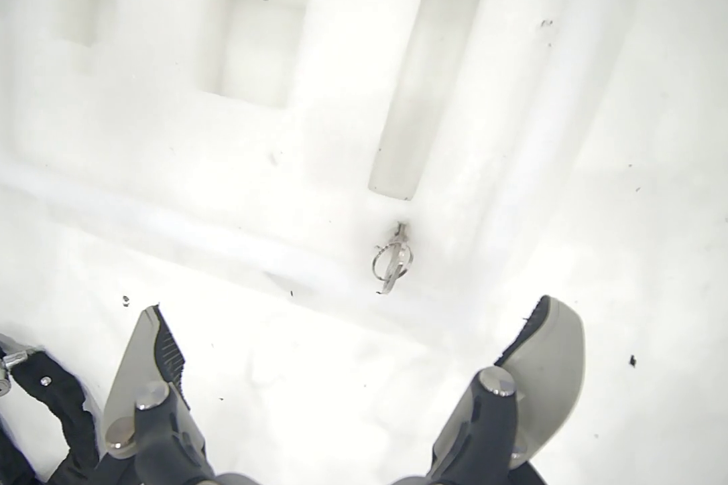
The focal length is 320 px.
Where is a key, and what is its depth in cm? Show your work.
Pixel: (393, 257)
Edges: (378, 247), (407, 271)
Span in the image = √((407 - 378)² + (271 - 247)²) = 38 px
Actual span ≈ 1.9 cm
Distance = focal length × actual span / span in the image = 320 × 1.9 / 38 = 16.0 cm
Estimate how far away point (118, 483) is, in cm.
7.7
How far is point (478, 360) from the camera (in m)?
0.204
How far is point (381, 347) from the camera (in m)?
0.215
